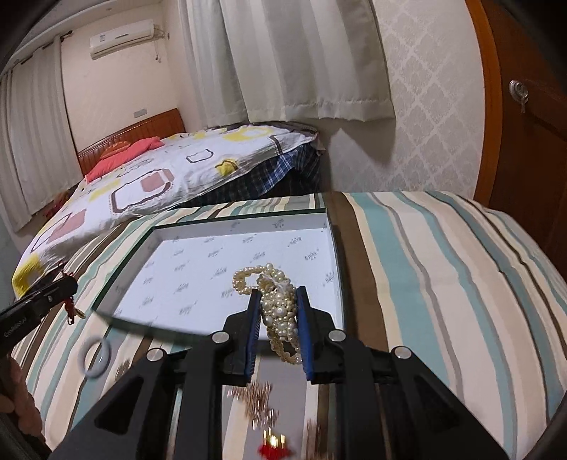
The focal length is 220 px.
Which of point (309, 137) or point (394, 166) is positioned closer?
point (394, 166)

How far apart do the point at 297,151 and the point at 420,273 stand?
74.2 cm

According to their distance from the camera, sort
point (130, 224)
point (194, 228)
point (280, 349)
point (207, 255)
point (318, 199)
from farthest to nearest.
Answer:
point (130, 224)
point (318, 199)
point (194, 228)
point (207, 255)
point (280, 349)

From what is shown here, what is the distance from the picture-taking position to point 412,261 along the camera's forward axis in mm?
250

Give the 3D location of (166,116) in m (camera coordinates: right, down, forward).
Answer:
(-1.360, -1.555, 2.084)

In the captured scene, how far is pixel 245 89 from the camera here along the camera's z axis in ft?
3.32

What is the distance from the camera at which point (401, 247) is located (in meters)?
0.27

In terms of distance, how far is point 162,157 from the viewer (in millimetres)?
1020

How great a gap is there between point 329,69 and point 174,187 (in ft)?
2.37

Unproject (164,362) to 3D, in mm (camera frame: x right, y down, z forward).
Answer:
(-40, 42, 61)

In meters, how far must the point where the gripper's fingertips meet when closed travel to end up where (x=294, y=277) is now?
0.14

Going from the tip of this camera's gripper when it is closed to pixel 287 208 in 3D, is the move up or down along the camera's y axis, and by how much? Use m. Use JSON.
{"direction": "up", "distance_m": 0.099}

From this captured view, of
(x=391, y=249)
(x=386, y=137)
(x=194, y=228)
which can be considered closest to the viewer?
(x=391, y=249)

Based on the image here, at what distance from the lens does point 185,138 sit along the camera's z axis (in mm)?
1591

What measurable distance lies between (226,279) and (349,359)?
0.24 metres

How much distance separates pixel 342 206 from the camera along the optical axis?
0.38 metres

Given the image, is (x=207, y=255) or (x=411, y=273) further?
(x=207, y=255)

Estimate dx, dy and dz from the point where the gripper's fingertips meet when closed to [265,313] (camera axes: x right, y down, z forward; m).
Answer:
(-0.007, 0.002, -0.017)

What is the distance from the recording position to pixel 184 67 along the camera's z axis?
1.59 m

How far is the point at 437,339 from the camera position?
15.8cm

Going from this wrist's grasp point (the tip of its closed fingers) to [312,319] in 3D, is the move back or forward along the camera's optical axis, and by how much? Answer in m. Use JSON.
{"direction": "back", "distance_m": 0.037}

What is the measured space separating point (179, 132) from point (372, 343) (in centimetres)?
286.2

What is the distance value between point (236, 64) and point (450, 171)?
45.49 inches

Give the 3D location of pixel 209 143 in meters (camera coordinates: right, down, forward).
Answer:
(-0.326, -0.483, 0.941)

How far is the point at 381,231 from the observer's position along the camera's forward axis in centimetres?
30.4

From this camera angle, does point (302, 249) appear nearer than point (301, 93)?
Yes

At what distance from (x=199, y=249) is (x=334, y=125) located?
79.9 centimetres
